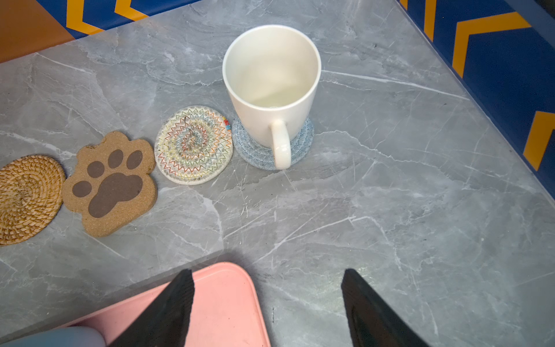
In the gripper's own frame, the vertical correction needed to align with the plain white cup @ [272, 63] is 9 cm up.
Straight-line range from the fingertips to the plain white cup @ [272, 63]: 18 cm.
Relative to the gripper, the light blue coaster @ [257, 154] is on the left.
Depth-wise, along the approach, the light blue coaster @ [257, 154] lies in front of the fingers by 17 cm.
